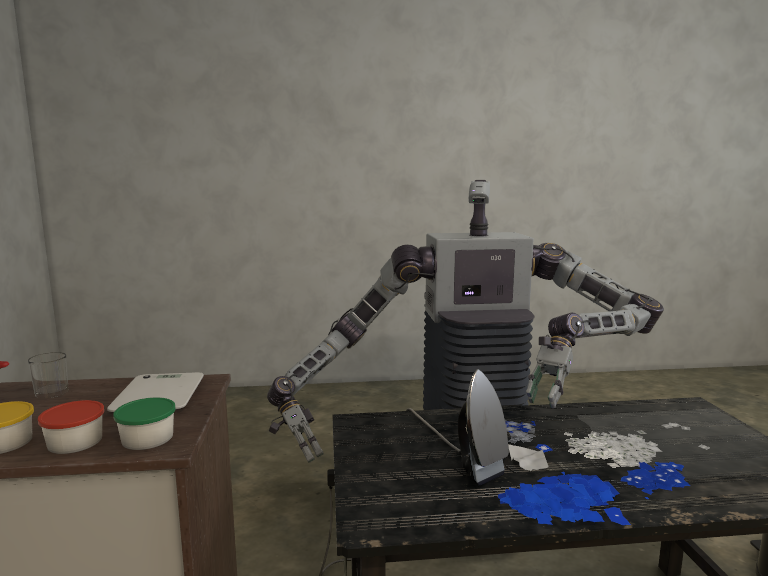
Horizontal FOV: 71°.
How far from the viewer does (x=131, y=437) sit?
3.407ft

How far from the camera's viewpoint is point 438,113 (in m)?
3.18

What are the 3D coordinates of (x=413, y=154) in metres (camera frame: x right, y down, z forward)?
(0.177, -0.801, 3.217)

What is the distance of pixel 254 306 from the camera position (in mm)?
3299

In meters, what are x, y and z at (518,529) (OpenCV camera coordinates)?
(0.274, 0.491, 1.091)

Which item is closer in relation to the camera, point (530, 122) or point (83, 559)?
point (83, 559)

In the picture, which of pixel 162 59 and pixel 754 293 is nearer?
pixel 162 59

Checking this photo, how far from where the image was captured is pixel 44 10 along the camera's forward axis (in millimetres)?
2855

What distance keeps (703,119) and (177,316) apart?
3.49 m

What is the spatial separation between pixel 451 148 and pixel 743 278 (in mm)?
2200

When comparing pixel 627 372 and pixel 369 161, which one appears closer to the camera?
pixel 369 161

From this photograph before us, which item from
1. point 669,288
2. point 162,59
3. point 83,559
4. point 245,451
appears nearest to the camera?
point 83,559

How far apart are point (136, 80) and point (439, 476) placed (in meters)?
2.77

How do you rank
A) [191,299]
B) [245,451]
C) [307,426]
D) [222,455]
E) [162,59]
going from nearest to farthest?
[222,455] → [307,426] → [245,451] → [162,59] → [191,299]

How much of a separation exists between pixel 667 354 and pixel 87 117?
3.92 meters

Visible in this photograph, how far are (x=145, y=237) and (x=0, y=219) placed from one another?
2.293ft

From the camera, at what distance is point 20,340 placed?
111.18 inches

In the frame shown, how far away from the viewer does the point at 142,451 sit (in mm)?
1042

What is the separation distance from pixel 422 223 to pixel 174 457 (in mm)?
2482

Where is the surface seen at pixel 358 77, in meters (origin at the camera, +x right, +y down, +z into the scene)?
(-0.147, -1.215, 3.094)

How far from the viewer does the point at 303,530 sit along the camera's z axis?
6.612ft

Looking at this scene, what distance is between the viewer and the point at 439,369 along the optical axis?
185.9 cm

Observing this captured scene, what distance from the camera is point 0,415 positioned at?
41.46 inches
